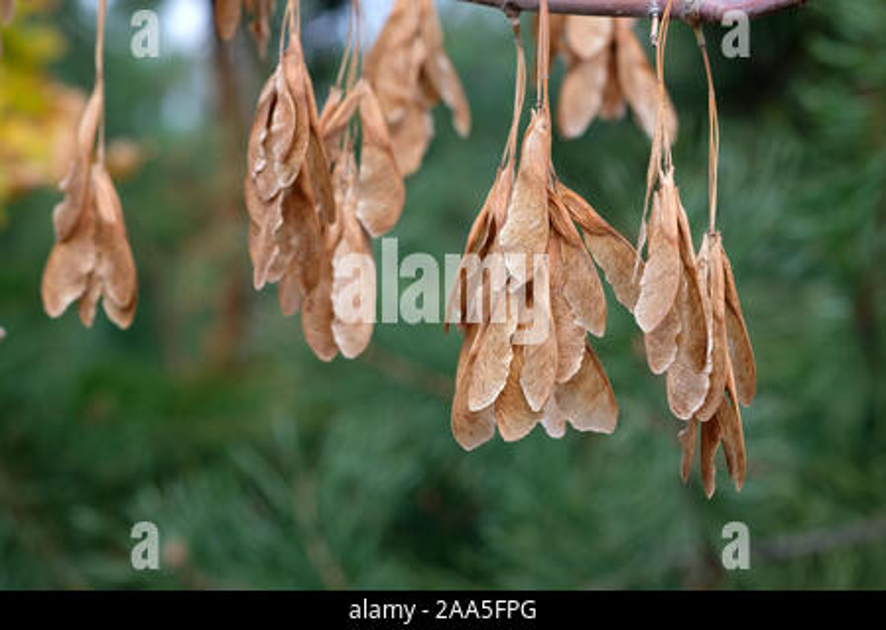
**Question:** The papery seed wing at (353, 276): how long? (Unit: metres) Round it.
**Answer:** 0.04 metres

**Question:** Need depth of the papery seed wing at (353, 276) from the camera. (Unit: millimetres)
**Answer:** 272 millimetres

